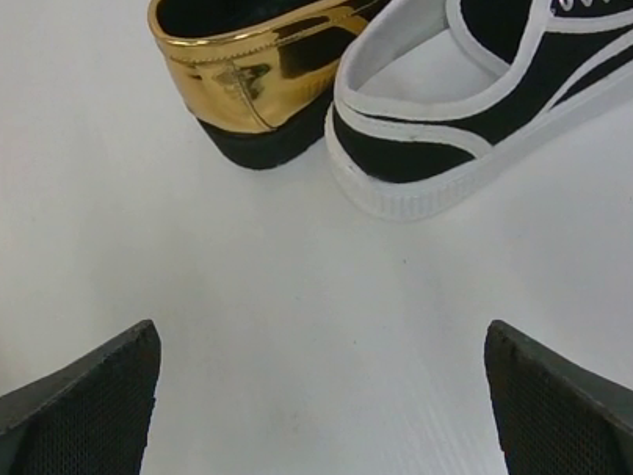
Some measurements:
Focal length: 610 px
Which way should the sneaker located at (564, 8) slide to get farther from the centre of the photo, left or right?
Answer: Right.
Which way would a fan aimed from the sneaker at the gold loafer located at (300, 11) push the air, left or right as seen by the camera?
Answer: Left.
